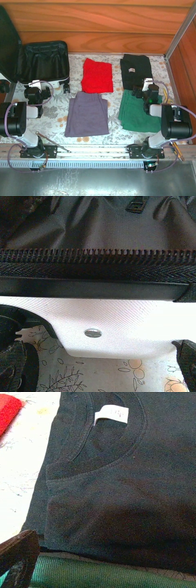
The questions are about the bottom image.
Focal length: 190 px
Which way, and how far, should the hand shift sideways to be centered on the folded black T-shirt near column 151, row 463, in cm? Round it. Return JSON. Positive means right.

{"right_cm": 3}

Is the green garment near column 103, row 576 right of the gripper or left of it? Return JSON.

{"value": "left"}

